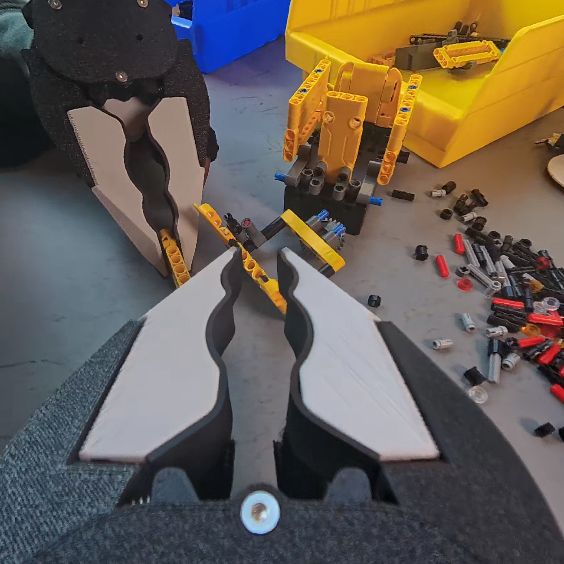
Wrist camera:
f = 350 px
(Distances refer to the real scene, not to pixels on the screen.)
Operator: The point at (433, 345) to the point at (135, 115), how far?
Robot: 22.6 cm.
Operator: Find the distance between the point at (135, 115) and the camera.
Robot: 21.5 cm.
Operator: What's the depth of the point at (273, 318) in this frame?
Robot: 20.6 cm.
